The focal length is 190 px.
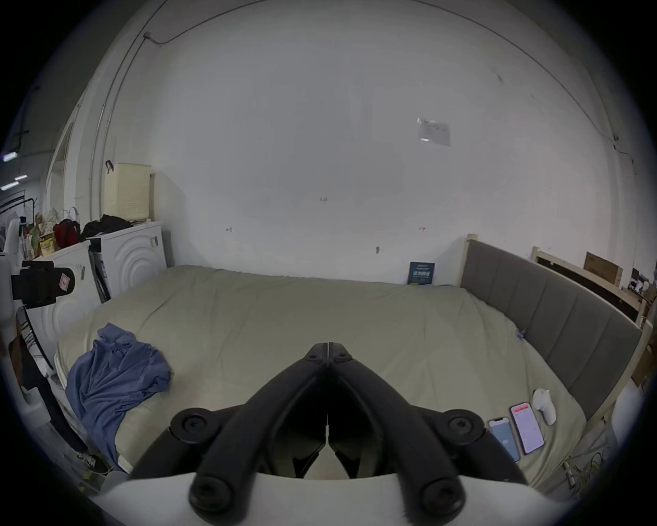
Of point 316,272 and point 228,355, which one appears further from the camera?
point 316,272

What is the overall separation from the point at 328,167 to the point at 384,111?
0.52 m

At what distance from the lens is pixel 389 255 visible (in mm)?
1167

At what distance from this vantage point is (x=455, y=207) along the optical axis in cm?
103.8

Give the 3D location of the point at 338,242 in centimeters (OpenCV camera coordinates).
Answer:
(5.7, -12.5, 117.0)

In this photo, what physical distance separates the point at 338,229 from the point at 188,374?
101.8cm

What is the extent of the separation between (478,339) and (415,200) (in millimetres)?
840

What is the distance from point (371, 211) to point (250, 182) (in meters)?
0.78

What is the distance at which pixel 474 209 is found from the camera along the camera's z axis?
40.20 inches

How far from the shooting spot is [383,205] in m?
1.09

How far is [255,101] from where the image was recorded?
0.94 metres

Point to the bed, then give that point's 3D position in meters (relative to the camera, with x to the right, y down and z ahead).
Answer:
(283, 321), at (-0.169, 0.215, 0.692)

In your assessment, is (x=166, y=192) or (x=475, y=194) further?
(x=166, y=192)

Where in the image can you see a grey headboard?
(550, 312)

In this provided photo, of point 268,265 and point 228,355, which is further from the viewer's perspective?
point 268,265

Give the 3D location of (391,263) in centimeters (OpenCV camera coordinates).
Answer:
(39.2, 0.1, 117.9)

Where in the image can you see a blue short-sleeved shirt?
(110, 378)

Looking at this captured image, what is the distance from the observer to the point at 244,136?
1.02 meters

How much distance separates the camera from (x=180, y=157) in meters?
1.07

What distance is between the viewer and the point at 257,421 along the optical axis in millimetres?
46
